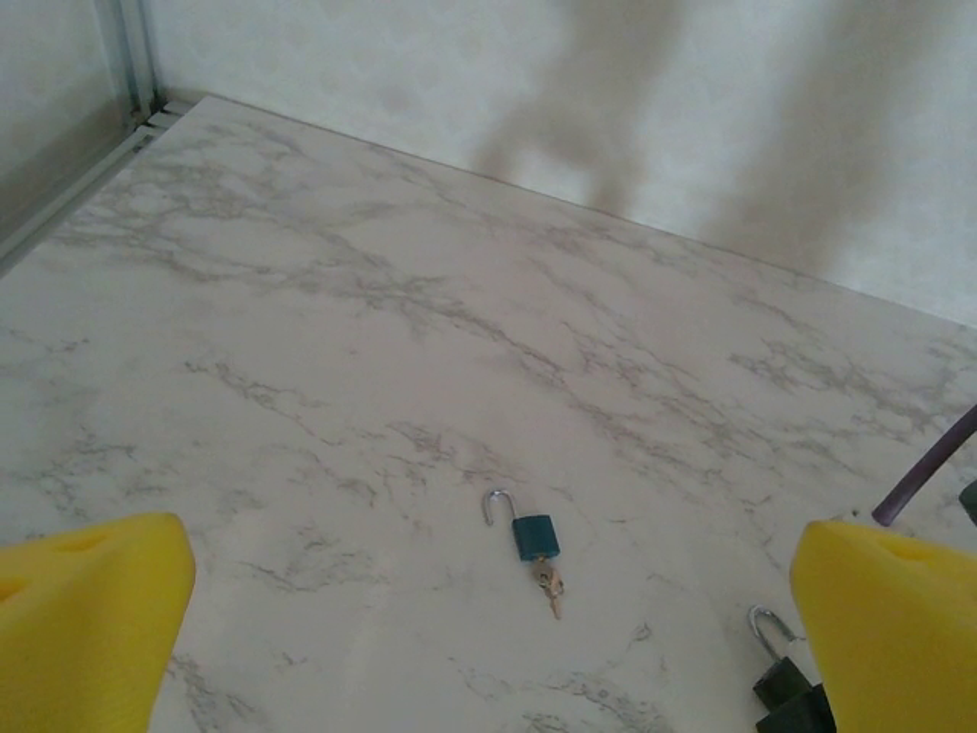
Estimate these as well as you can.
The blue padlock @ (535, 536): how far in front of the fingers, along the direction the hand points? roughly 19.7 cm
Along the gripper's pointing direction, how far is the fingertip plane from the black padlock @ (783, 672)? roughly 14.4 cm
Say the move that gets the fingers lined up with the black padlock @ (783, 672). 16.8 cm to the right, then 25.0 cm down
does the gripper need to shift left to line up with the blue padlock @ (535, 536) no
